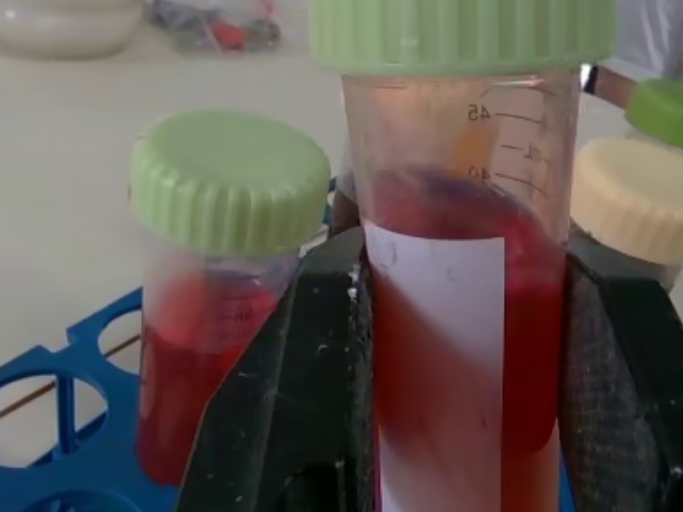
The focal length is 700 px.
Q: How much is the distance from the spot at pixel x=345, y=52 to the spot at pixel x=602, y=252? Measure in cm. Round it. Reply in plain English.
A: I'd say 4 cm.
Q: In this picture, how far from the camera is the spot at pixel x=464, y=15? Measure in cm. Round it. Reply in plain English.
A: Its depth is about 6 cm.
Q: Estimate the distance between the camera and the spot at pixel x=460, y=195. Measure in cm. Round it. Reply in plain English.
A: The depth is 7 cm.
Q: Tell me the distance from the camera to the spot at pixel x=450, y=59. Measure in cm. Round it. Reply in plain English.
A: Roughly 7 cm from the viewpoint.
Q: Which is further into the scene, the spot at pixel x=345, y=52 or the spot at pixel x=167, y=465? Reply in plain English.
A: The spot at pixel x=167, y=465 lies farther out.
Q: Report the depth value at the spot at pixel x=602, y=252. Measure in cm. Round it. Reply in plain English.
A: About 8 cm.
